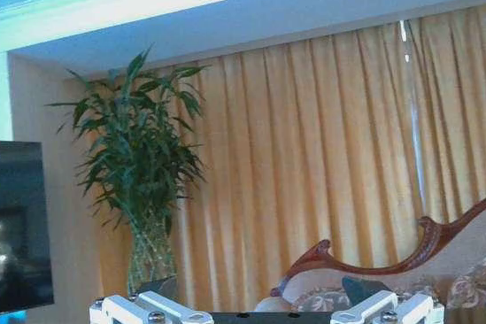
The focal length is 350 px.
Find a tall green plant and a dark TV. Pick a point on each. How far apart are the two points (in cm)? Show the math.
Tall green plant: pixel (140, 165), depth ≈ 196.6 cm
Dark TV: pixel (4, 259), depth ≈ 186.1 cm
Offset in the image plane ≈ 87.4 cm
Depth offset = 196.6 - 186.1 = 10.5 cm
Straight-line distance = √(offset in the image plane² + depth offset²) = √(87.4² + 10.5²) = 88.0 cm
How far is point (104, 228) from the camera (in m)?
2.811
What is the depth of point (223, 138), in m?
2.681
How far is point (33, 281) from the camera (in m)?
1.931
